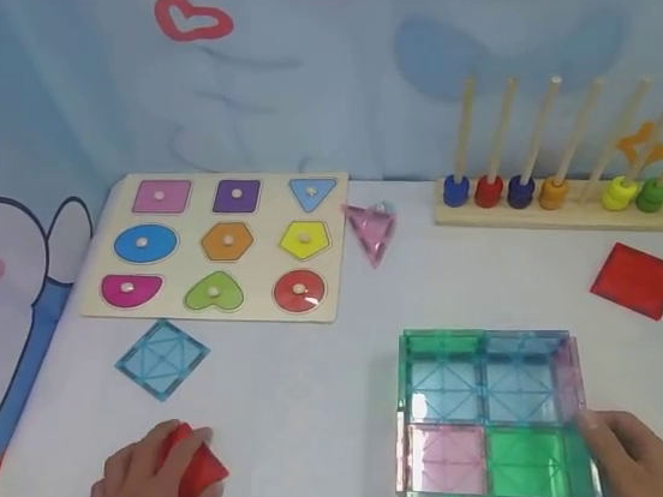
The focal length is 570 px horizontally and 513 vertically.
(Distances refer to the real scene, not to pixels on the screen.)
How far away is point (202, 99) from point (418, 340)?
372 mm

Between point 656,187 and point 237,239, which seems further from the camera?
point 237,239

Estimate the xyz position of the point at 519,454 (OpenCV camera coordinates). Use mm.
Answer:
(177, 215, 529)

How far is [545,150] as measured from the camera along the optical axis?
0.58 metres

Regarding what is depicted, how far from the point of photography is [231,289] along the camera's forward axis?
0.67 meters

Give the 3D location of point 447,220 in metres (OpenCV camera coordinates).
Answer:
(0.137, -0.036, 0.672)

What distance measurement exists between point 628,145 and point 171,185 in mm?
546

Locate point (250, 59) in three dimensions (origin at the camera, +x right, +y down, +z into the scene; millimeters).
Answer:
(-80, -208, 578)

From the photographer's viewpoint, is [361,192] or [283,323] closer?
[283,323]

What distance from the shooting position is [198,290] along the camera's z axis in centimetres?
67.3

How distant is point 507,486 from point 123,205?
1.891ft

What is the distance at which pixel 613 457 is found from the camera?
0.43m

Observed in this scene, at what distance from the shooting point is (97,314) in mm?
674

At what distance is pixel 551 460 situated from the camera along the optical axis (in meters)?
0.52

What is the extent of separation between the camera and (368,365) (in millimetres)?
601

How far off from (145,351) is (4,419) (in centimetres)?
14.8

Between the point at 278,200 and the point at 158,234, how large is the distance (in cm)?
15.4

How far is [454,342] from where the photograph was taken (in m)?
0.57

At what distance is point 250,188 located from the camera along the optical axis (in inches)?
29.05

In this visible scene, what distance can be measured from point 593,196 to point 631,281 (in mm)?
113
